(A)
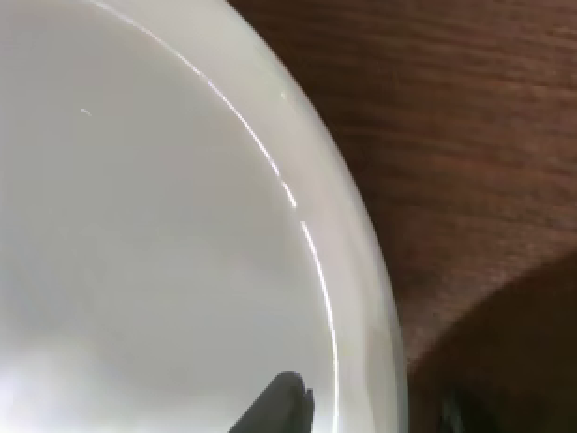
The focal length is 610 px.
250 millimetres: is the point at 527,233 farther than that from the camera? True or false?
false
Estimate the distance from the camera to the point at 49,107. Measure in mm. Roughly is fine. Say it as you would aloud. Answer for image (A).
one hundred twenty-eight millimetres
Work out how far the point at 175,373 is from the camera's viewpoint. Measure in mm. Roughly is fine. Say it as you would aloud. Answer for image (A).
one hundred twenty-six millimetres
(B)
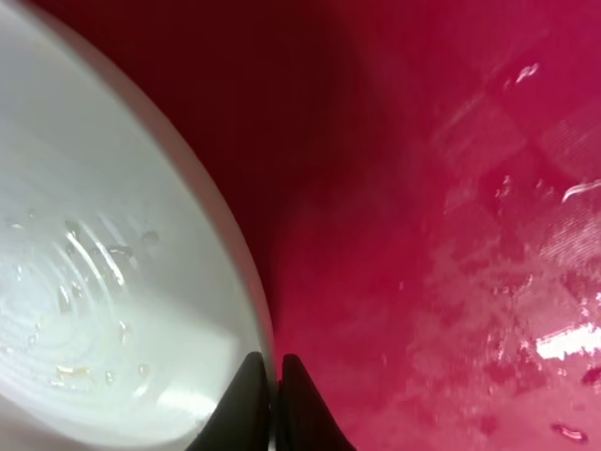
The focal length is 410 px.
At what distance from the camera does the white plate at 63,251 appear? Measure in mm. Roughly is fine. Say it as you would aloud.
one hundred nine millimetres
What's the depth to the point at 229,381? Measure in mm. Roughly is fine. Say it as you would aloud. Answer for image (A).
one hundred twenty-four millimetres
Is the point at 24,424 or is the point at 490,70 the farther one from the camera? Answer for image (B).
the point at 24,424
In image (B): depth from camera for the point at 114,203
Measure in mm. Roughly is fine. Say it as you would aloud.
ninety-seven millimetres
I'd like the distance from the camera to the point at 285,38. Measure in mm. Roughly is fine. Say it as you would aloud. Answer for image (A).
one hundred thirty-seven millimetres
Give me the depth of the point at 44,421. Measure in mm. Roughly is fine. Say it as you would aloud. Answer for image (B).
one hundred fifty-five millimetres
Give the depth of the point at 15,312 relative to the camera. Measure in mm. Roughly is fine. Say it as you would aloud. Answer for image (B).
one hundred twenty-seven millimetres
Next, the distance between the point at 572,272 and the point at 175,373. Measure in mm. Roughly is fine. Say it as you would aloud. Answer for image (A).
eighty-five millimetres
